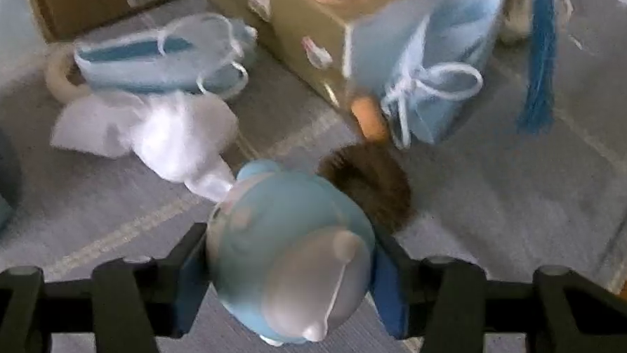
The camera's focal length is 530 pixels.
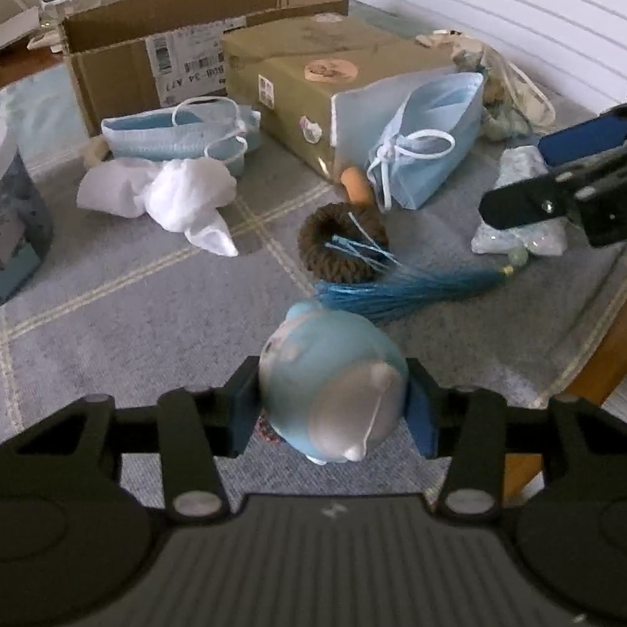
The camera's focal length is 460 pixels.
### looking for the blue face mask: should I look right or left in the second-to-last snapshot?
left

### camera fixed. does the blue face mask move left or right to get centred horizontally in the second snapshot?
left

